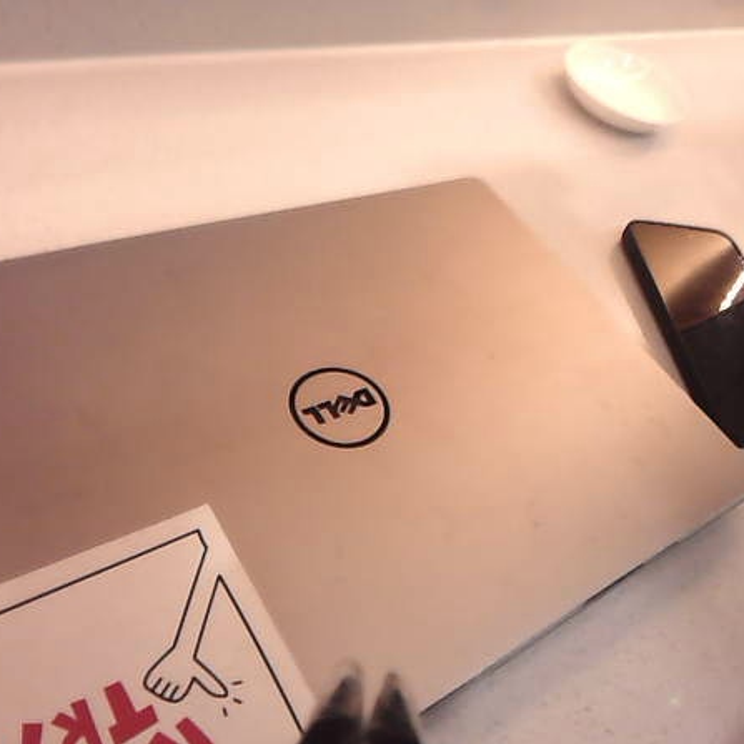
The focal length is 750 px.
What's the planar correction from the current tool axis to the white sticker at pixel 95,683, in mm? Left 88 millimeters, down 93 millimeters
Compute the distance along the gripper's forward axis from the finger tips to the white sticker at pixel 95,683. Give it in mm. 82 millimeters
